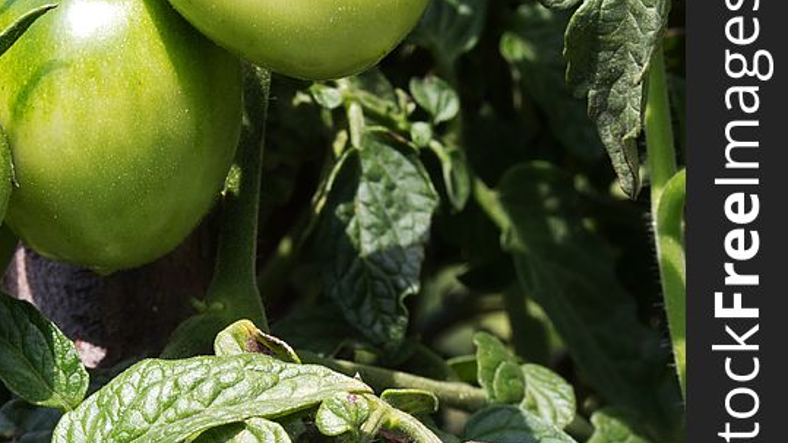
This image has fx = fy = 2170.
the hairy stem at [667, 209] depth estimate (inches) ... 16.8
